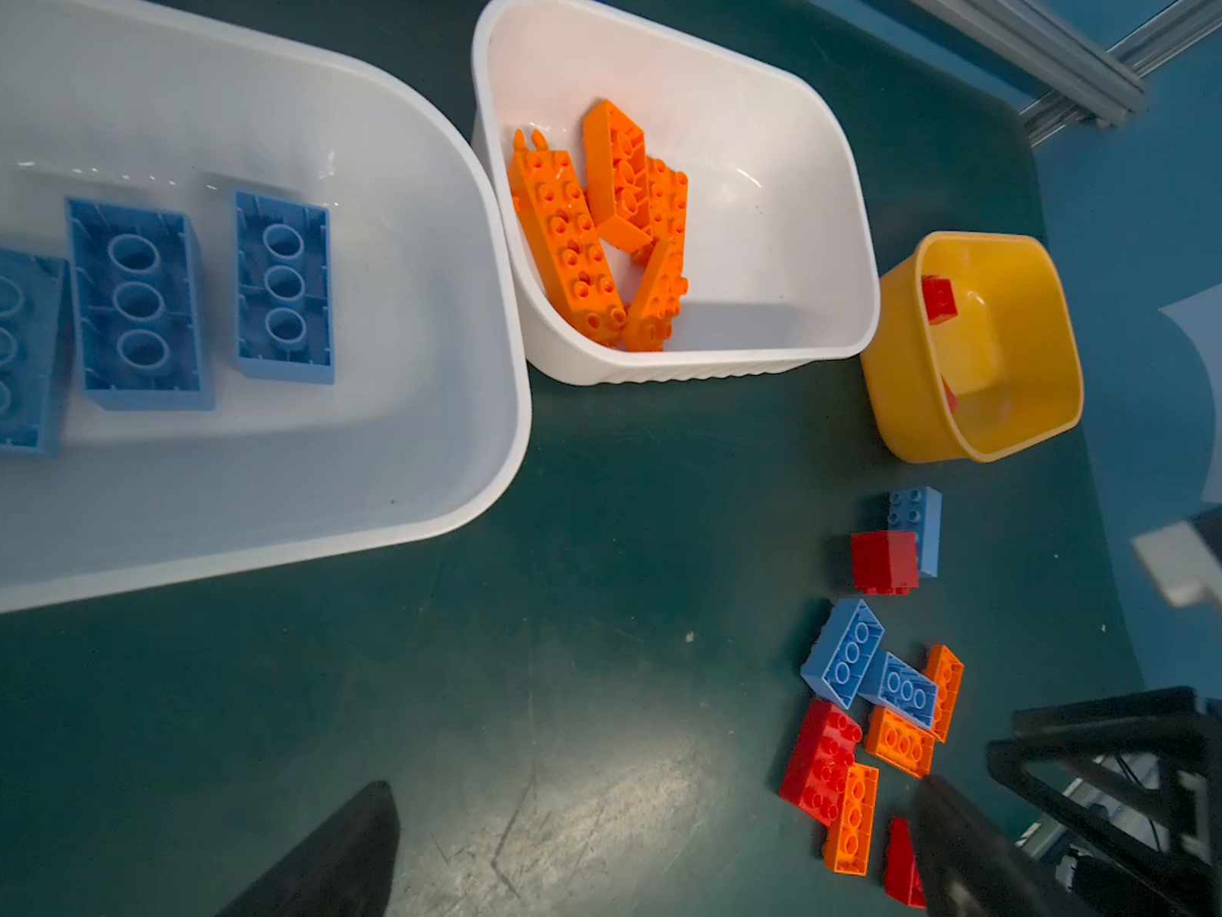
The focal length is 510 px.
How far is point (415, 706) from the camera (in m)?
0.228
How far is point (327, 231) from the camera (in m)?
0.207
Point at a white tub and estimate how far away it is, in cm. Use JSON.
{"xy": [781, 303], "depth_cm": 36.9}
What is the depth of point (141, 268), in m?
0.187
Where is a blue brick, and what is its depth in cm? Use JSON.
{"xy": [832, 670], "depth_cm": 33.3}
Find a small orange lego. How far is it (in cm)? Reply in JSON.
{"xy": [848, 842], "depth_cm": 33.9}
